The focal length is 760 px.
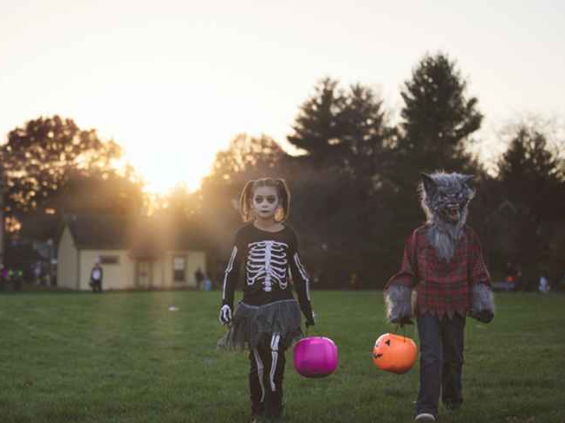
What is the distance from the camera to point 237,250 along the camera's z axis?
7547 mm

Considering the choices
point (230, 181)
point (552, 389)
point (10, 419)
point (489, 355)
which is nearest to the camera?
point (10, 419)

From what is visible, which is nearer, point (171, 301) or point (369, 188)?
point (171, 301)

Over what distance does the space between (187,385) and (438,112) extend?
42.0 metres

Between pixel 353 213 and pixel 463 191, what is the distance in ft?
172

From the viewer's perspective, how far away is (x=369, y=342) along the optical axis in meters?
14.5

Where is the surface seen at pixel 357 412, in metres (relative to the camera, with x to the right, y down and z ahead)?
(0.75, 2.01, 7.65)

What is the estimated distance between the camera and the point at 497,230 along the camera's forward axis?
53.9m

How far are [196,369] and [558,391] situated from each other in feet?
15.8

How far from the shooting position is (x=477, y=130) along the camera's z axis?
5008 cm

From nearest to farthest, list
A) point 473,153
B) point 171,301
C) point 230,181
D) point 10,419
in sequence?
point 10,419, point 171,301, point 473,153, point 230,181

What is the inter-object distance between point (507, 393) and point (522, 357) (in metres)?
3.39

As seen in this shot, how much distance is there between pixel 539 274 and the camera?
181 ft

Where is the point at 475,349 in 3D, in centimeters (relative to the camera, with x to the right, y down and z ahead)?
(329, 236, 1309)

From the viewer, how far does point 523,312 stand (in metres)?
23.8

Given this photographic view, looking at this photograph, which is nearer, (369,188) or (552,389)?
(552,389)

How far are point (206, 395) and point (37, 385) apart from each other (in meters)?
2.38

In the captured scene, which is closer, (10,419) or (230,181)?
(10,419)

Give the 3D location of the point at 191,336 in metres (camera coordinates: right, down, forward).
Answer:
(-1.89, 2.59, 15.71)

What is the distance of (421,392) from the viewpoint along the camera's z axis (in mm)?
7208

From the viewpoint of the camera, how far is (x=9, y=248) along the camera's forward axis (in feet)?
231

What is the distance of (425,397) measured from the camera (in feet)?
23.4

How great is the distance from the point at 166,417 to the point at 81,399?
1479 millimetres
